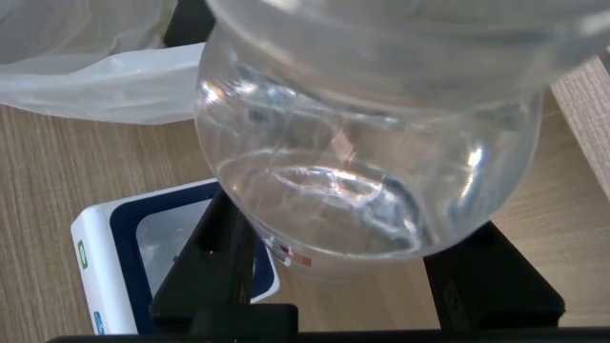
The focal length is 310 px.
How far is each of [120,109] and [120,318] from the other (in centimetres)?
17.1

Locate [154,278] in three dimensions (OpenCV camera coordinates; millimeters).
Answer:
(-107, 78, 221)

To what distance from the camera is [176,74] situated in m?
0.27

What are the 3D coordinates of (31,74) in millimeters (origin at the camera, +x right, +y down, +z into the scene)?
(-204, -72, 231)

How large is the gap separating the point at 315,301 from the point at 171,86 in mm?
248

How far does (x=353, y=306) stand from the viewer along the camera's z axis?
1.095ft

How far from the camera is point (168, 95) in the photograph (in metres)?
0.29

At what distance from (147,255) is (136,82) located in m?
0.14

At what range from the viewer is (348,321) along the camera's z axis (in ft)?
1.07

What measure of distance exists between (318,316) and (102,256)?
20.0cm

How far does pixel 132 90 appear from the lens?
10.50 inches

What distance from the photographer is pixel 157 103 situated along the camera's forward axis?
11.18 inches

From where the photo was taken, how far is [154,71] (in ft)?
0.86

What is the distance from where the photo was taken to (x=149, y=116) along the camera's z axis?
279mm

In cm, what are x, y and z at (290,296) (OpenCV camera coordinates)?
(-1.3, 12.1, 29.6)

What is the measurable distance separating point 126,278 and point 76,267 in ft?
0.14

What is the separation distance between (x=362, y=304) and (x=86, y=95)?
0.33 metres

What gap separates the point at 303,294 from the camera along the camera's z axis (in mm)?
305
